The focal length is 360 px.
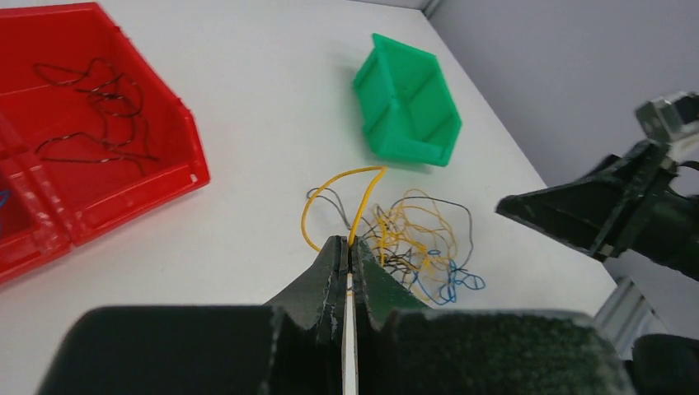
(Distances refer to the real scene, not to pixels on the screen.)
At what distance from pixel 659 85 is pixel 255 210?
665 mm

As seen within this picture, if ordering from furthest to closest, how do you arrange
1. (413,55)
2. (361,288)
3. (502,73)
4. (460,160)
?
(502,73) → (460,160) → (413,55) → (361,288)

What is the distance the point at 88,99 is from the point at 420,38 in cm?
62.1

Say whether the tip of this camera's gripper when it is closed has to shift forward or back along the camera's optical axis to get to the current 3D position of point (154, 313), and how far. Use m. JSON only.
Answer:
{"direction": "back", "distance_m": 0.116}

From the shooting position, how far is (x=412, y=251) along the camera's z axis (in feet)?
1.493

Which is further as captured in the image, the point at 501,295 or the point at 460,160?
the point at 460,160

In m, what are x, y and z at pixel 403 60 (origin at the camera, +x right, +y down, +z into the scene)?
(0.076, -0.218, 0.554)

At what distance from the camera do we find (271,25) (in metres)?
0.542

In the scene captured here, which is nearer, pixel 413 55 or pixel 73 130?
pixel 73 130

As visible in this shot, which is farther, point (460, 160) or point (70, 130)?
point (460, 160)

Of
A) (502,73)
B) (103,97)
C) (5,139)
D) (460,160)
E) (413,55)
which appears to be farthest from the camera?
(502,73)

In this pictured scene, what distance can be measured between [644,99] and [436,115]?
371mm

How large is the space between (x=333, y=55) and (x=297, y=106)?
149 mm

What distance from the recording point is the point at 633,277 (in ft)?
2.237

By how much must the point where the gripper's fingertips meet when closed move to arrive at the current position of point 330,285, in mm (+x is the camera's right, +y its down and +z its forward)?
(-5, 3, -58)

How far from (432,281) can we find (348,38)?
0.438m

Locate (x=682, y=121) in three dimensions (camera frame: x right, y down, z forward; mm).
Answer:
(265, -64, 285)

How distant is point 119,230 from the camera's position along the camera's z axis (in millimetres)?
310

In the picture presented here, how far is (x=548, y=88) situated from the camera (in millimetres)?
700

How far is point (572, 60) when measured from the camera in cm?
65.6

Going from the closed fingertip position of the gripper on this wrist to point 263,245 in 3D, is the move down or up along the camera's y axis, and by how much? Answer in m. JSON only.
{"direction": "down", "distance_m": 0.027}

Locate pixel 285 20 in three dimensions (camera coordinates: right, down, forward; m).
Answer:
(-0.109, -0.285, 0.563)

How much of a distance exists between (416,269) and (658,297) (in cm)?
54.6

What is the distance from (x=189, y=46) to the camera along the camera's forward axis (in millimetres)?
446

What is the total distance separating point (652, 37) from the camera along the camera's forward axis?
56.7 cm

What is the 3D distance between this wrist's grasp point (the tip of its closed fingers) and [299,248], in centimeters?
24.3

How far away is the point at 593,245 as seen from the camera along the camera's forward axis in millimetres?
288
